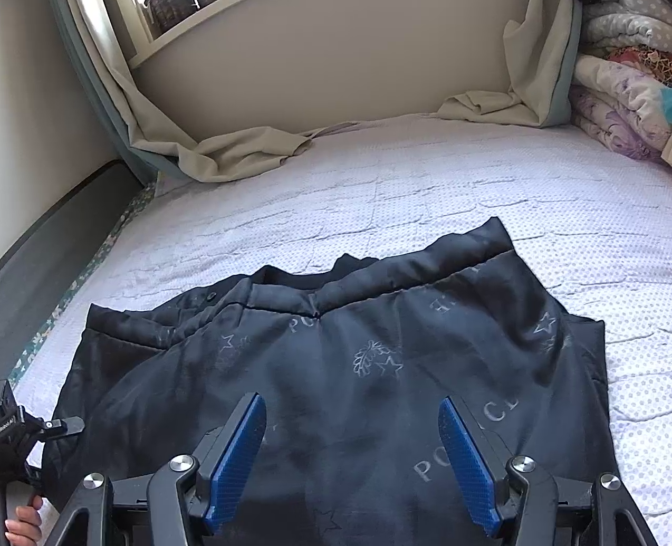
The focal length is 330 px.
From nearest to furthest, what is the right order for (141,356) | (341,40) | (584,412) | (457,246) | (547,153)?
(584,412) → (457,246) → (141,356) → (547,153) → (341,40)

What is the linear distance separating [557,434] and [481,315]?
7.9 centimetres

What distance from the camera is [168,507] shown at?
51mm

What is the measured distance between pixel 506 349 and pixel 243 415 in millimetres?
130

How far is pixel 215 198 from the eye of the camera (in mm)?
736

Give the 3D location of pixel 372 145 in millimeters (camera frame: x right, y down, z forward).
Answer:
(78, -287, 684)

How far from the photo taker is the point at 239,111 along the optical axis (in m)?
0.870

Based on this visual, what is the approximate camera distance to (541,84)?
0.533 m

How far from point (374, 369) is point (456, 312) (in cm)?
5.6

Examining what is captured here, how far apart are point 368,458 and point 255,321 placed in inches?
4.94

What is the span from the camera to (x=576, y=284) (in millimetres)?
245

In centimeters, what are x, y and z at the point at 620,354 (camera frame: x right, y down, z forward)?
(22.2, 5.5, 17.6)

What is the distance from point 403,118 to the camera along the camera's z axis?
31.37 inches

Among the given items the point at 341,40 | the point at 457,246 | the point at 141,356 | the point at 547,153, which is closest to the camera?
the point at 457,246

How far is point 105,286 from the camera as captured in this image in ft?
2.045

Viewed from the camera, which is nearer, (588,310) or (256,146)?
(588,310)

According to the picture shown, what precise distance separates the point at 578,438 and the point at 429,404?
0.246 ft

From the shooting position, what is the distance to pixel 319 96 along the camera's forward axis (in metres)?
0.822

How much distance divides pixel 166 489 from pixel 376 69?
92.7cm

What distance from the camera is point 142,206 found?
0.980 metres

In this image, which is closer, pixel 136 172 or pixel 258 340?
pixel 258 340

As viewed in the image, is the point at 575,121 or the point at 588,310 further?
the point at 575,121

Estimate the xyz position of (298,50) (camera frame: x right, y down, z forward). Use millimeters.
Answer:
(-107, -614, 734)
